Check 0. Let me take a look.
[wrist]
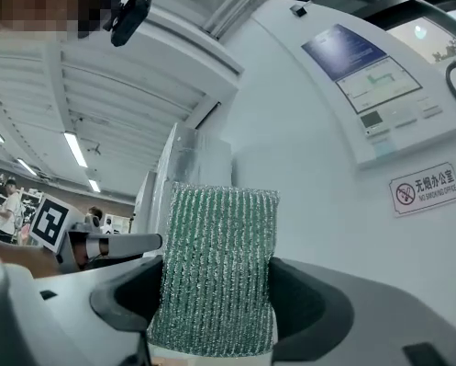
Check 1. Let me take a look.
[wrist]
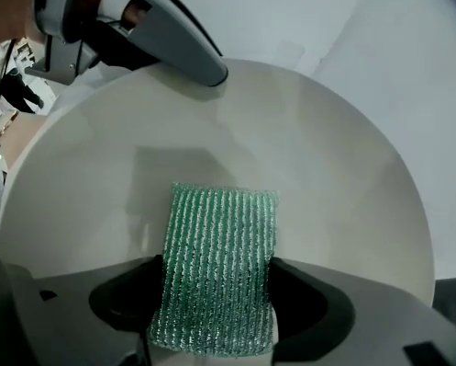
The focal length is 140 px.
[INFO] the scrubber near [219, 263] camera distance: 7.9 centimetres
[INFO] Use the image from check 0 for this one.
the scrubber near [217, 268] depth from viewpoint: 7.6 centimetres
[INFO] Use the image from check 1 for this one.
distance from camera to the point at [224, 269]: 7.7 centimetres
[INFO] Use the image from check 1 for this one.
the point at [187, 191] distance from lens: 9.3 centimetres
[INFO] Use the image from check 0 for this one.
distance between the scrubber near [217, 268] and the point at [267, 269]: 3.2 centimetres
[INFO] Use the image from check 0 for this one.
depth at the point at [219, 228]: 8.9 centimetres
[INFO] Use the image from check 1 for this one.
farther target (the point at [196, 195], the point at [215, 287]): The point at [196, 195]
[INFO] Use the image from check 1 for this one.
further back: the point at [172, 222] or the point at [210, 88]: The point at [210, 88]
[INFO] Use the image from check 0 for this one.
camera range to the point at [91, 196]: 336.6 centimetres
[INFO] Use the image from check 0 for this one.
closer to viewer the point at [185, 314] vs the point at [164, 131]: The point at [185, 314]
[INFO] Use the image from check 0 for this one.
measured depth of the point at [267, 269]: 8.0 centimetres
